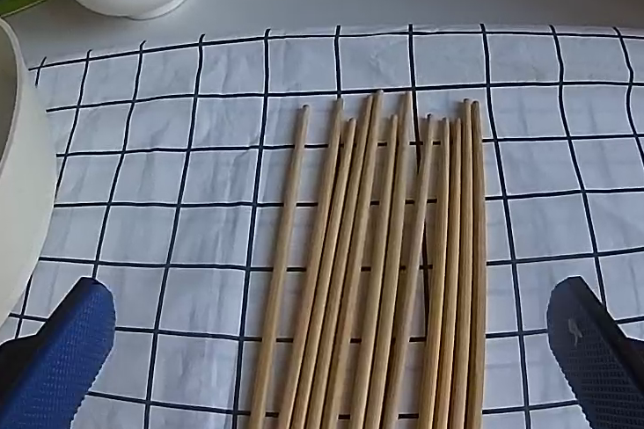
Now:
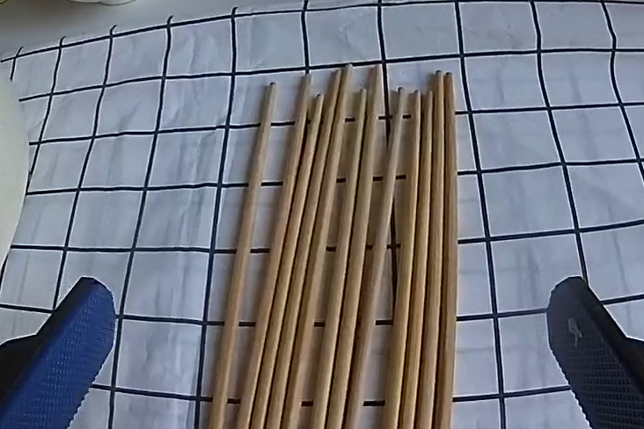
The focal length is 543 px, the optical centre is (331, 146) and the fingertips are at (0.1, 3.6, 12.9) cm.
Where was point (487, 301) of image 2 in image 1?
[513, 319]
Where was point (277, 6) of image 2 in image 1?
[310, 30]
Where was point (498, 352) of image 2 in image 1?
[523, 367]
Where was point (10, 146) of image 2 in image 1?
[37, 157]
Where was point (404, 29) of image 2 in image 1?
[434, 58]
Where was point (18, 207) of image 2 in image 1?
[46, 218]
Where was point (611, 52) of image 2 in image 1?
[628, 85]
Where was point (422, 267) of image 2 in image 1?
[453, 287]
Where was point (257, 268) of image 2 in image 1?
[294, 286]
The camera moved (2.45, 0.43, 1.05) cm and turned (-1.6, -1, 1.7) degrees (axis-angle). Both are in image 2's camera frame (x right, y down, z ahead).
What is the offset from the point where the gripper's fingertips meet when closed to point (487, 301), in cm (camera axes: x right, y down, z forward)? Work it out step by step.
In image 1: (513, 319)
Lens distortion: too large to triangulate
Depth ≈ 24.3 cm
Right of the camera ≈ 7.4 cm
Down from the camera ≈ 7.3 cm
Offset = (right, down, depth) - fingertips = (7.4, 7.3, 24.3) - (0.1, 3.6, 12.9) = (7.3, 3.7, 11.4) cm
Would the fingertips close on that exact spot? no
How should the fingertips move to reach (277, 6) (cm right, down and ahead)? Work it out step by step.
In image 1: (310, 30)
Lens distortion: small
Without the rotation = (310, 30) rotated by (1.6, 1, -1.7) degrees = (316, 15)
Disparity in x = 316 - 277 = 39 px
Pixels from centre = 316 - 331 = -15 px
Depth = (focal length · move right - pixels from centre · move ahead) / disparity = (543 · 2.45 - (-15) · 1.05) / 39 = (1330.35 - (-15.75)) / 39 = 1346.1 / 39 = 34.5 cm
Right of the camera ≈ -3.5 cm
Down from the camera ≈ -9.2 cm
Offset = (right, down, depth) - fingertips = (-3.5, -9.2, 34.5) - (0.1, 3.6, 12.9) = (-3.6, -12.8, 21.6) cm
Would the fingertips close on that exact spot? no
